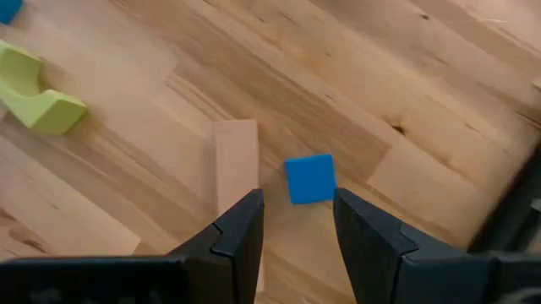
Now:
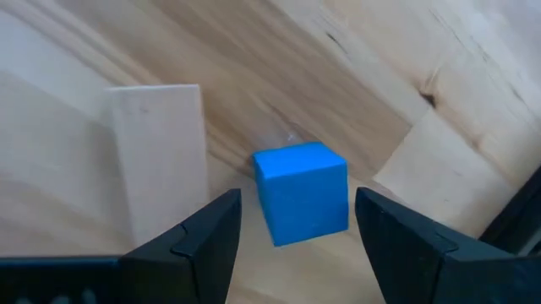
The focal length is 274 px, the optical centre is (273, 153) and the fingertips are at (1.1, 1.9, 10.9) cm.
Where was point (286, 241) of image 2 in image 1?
[299, 202]
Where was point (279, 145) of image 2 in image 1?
[300, 155]
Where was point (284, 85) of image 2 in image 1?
[304, 123]
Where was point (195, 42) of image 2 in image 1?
[255, 100]
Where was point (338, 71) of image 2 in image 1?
[334, 114]
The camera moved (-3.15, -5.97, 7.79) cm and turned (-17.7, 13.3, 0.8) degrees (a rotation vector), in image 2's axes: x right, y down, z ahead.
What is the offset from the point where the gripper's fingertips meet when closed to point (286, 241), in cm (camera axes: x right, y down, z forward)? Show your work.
Match in image 1: (299, 202)
Lens distortion: small
Corrected for the turn = (299, 202) rotated by (17.7, -13.3, -0.8) degrees = (235, 116)
Parallax in y = 116 - 241 = -125 px
Pixels from centre = 116 - 153 = -37 px
Depth = (focal length * move down - pixels from centre * move ahead) / parallax = (274 * (-5.97) - (-37) * 7.79) / (-125) = (-1635.78 - (-288.23)) / (-125) = -1347.55 / (-125) = 10.8 cm
Right of the camera = (x - centre x) * depth / focal length = (286 - 273) * 10.8 / 274 = 0.5 cm
Down from the camera = (y - centre y) * depth / focal length = (241 - 153) * 10.8 / 274 = 3.5 cm
From the fingertips = (right, down, depth) - fingertips = (0.5, 3.5, 10.8) - (1.1, 1.9, 10.9) = (-0.6, 1.6, -0.1) cm
If I closed now, would that point be between the fingertips? maybe
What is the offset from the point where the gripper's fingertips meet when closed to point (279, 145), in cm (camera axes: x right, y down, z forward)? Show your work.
Match in image 1: (300, 155)
Lens distortion: small
Corrected for the turn = (300, 155) rotated by (17.7, -13.3, -0.8) degrees = (235, 67)
Parallax in y = 67 - 145 = -78 px
Pixels from centre = 67 - 153 = -86 px
Depth = (focal length * move down - pixels from centre * move ahead) / parallax = (274 * (-5.97) - (-86) * 7.79) / (-78) = (-1635.78 - (-669.94)) / (-78) = -965.84 / (-78) = 12.4 cm
Right of the camera = (x - centre x) * depth / focal length = (279 - 273) * 12.4 / 274 = 0.3 cm
Down from the camera = (y - centre y) * depth / focal length = (145 - 153) * 12.4 / 274 = -0.4 cm
From the fingertips = (right, down, depth) - fingertips = (0.3, -0.4, 12.4) - (1.1, 1.9, 10.9) = (-0.8, -2.3, 1.5) cm
If I closed now, would that point be between the fingertips? no
